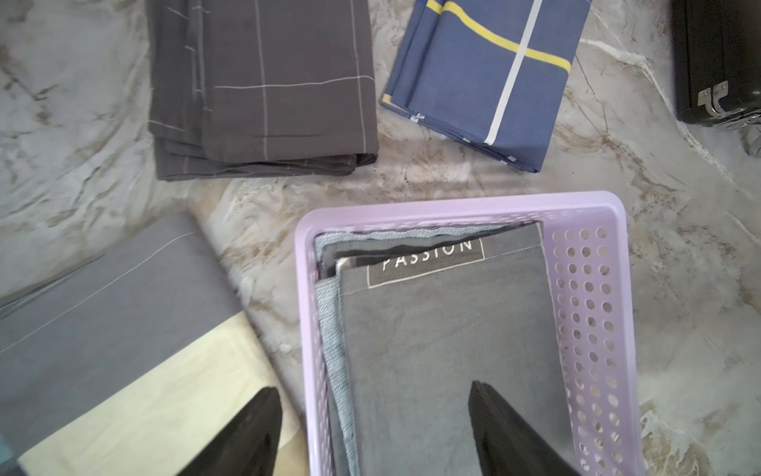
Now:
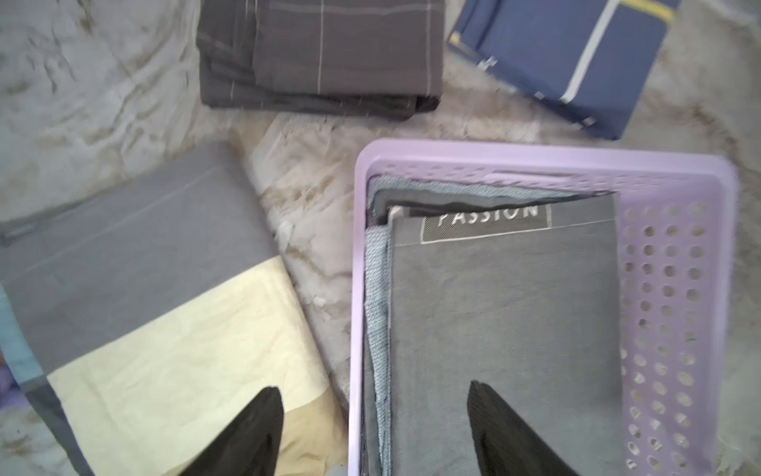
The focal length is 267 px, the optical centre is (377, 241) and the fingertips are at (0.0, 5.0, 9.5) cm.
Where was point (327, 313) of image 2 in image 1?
[293, 358]
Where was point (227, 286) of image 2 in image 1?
[193, 347]
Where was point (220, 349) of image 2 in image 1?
[191, 407]
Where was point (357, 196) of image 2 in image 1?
[298, 263]
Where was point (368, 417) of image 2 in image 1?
[338, 454]
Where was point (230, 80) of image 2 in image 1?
[182, 157]
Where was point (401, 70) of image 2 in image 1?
[339, 133]
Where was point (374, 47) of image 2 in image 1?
[313, 114]
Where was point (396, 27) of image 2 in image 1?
[331, 95]
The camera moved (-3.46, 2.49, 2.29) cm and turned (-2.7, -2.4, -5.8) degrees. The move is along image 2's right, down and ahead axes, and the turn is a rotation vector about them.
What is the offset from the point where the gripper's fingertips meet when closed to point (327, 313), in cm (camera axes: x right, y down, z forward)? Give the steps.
Match in image 1: (293, 358)
Lens distortion: small
With the camera's turn undone = (293, 358) rotated by (2.7, 2.4, 5.8) degrees = (296, 334)
Parallax in x = 296 - 327 = -31 px
Pixels from centre = 296 - 377 = -81 px
Depth = (focal length × move right - pixels from centre × move ahead) / parallax = (267 × (-3.46) - (-81) × 2.29) / (-31) = (-923.82 - (-185.49)) / (-31) = -738.33 / (-31) = 23.8 cm
Right of the camera ≈ -4.5 cm
Down from the camera ≈ 6.0 cm
Offset = (right, down, depth) - fingertips = (-4.5, 6.0, 23.8) - (0.0, 5.0, 9.5) = (-4.5, 1.0, 14.3) cm
If I closed now, would that point be between the fingertips? no
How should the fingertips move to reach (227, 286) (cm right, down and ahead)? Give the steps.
Match in image 1: (193, 347)
Lens distortion: small, but non-square pixels can throw off triangulation
Depth by eye ≈ 22.5 cm
Right of the camera ≈ -12.6 cm
Down from the camera ≈ 3.5 cm
Offset = (right, down, depth) - fingertips = (-12.6, 3.5, 22.5) - (0.0, 5.0, 9.5) = (-12.6, -1.5, 13.0) cm
If I closed now, would that point be between the fingertips? no
